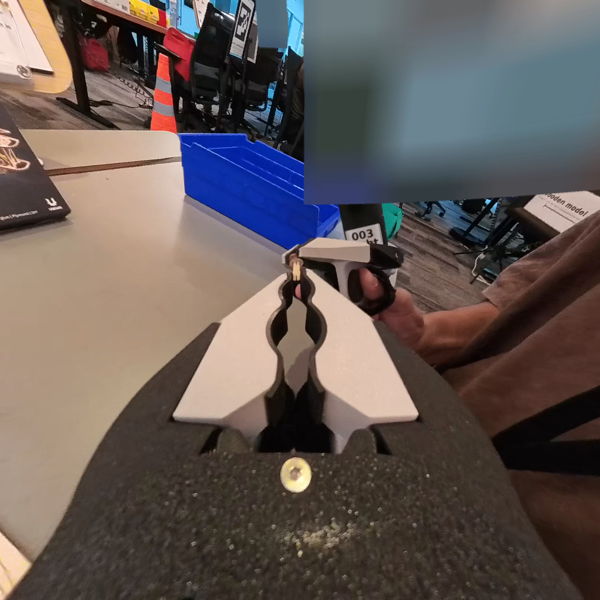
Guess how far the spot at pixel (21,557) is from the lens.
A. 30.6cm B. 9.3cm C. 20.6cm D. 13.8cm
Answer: D.
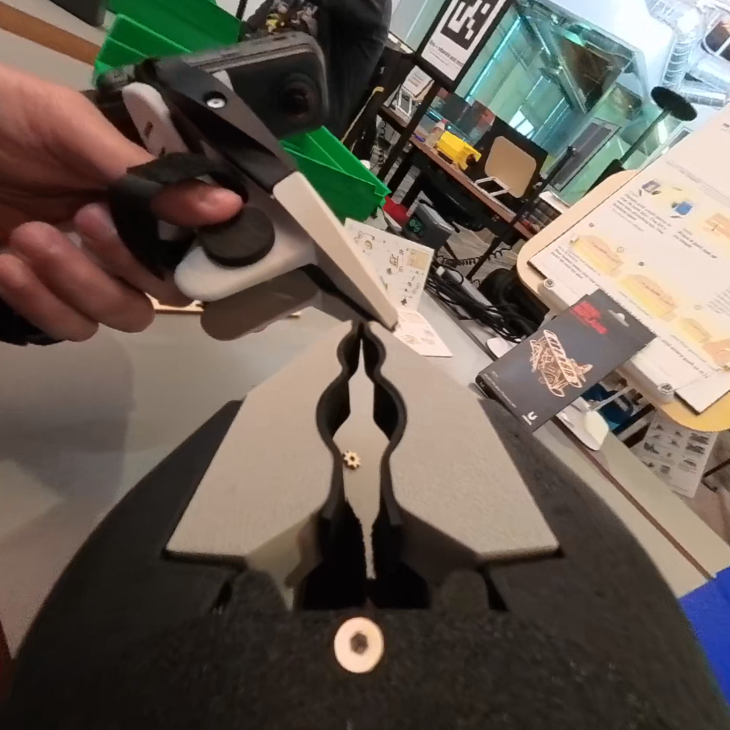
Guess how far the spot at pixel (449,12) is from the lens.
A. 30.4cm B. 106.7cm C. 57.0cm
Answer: B.
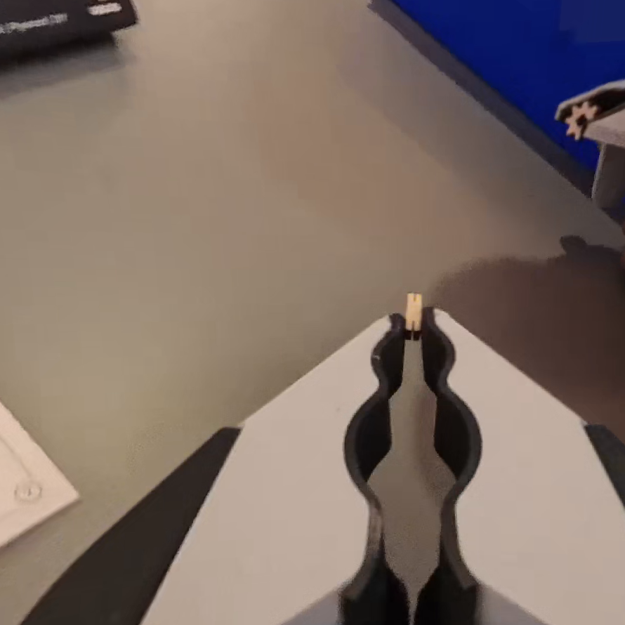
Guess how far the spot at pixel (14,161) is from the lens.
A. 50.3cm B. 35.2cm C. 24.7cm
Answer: C.
